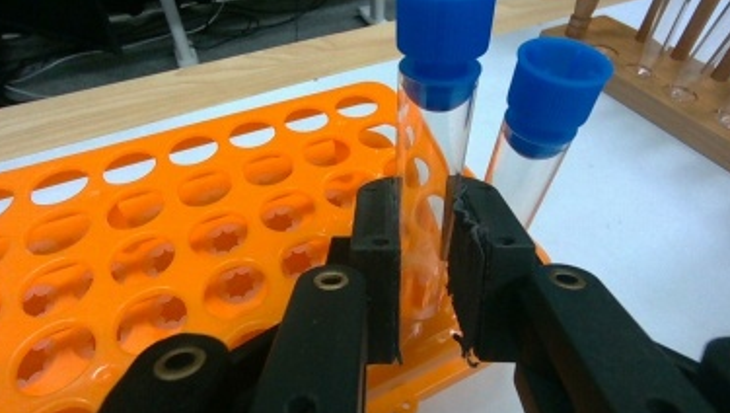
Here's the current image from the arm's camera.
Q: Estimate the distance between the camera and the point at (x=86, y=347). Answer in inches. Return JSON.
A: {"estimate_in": 4.4}
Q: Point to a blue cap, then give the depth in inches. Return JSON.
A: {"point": [440, 80], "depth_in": 2.4}
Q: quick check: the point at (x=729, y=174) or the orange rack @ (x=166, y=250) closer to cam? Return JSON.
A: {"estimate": "orange rack @ (x=166, y=250)"}
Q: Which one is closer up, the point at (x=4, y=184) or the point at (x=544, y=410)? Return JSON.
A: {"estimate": "point at (x=544, y=410)"}
